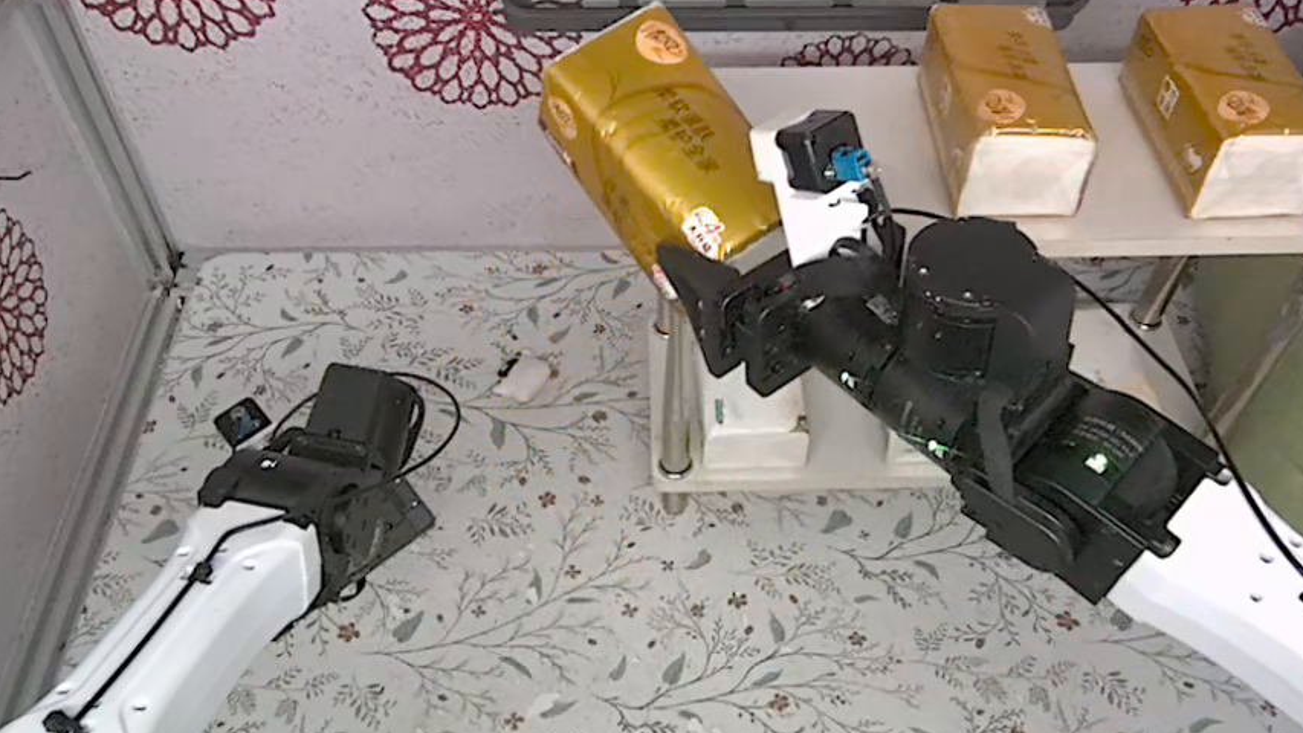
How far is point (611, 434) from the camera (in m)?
1.090
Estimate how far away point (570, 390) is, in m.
1.127
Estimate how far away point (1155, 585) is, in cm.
47.8
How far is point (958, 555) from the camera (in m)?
1.011
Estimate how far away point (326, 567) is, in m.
0.612
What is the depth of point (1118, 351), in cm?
100.3
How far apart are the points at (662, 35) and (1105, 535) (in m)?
0.356
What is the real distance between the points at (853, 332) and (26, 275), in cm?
81.7
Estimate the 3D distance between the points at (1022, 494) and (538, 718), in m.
0.543
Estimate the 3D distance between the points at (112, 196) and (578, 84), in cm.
76.3
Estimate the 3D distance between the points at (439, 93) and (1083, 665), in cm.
79.2
